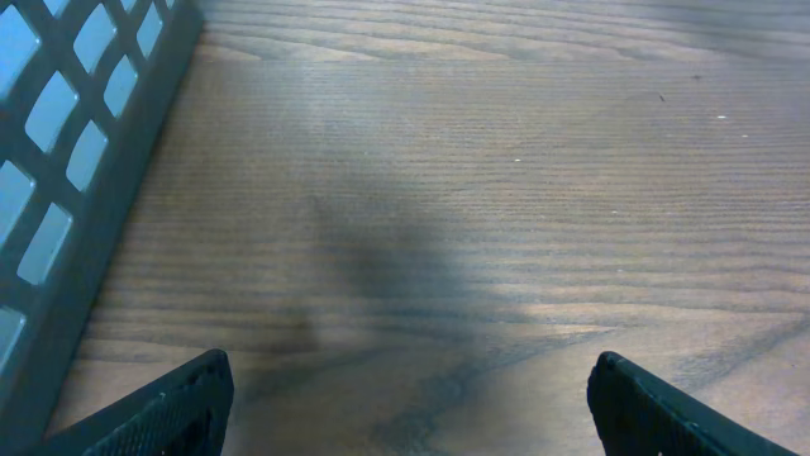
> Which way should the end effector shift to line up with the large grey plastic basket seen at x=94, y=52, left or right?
left
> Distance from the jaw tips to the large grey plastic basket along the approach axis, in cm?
around 8.8 centimetres
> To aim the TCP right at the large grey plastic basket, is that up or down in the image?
up
